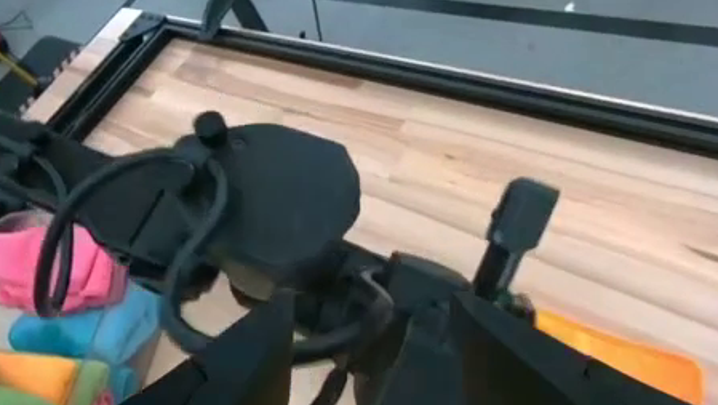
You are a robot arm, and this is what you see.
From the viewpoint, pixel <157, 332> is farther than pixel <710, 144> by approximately 63 mm.
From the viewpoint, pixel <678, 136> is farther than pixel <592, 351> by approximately 62 mm.
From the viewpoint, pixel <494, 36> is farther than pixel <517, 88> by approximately 1313 mm.
